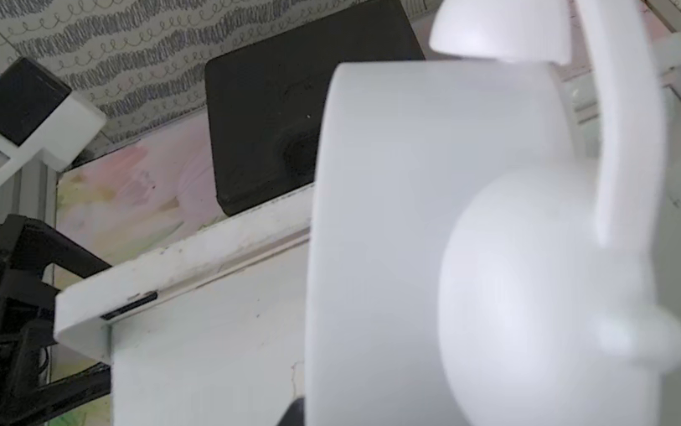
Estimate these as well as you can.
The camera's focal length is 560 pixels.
Question: Tell me how far into the scene the spot at x=36, y=235 sits, measured from the camera. Use a full sentence.
Answer: The distance between the lens and the spot at x=36, y=235 is 34.1 cm.

Question: What depth would a depth sensor at the camera report for the spot at x=77, y=75? Use a full sentence.
Answer: In this image, the depth of the spot at x=77, y=75 is roughly 67.4 cm.

Question: Let me know the depth of the spot at x=221, y=58. Use a full sentence.
Answer: The range from the camera to the spot at x=221, y=58 is 63.5 cm.

